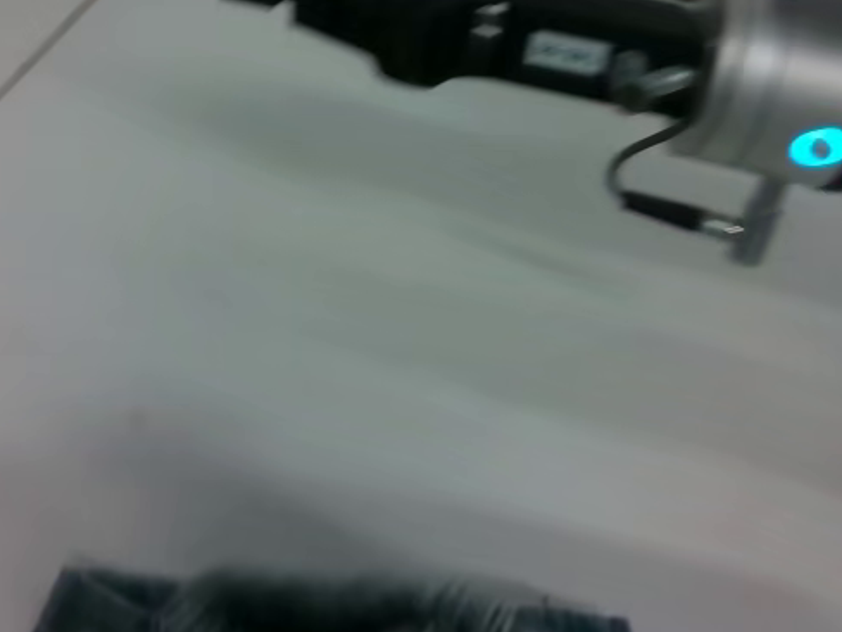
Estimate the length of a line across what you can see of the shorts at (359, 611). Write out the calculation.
Actual span ≈ 17.3 cm
Edge pixels: (43, 611), (584, 611)
Span in pixels = 584 − 43 = 541 px
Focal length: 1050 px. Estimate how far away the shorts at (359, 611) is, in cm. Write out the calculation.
Depth = focal length × actual span ÷ span in pixels = 1050 × 17.3 ÷ 541 = 33.6 cm
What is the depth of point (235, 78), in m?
0.531
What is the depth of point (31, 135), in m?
0.491
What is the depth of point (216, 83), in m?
0.527
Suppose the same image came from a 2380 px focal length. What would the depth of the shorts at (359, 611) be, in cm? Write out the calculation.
Depth = focal length × actual span ÷ span in pixels = 2380 × 17.3 ÷ 541 = 76.1 cm
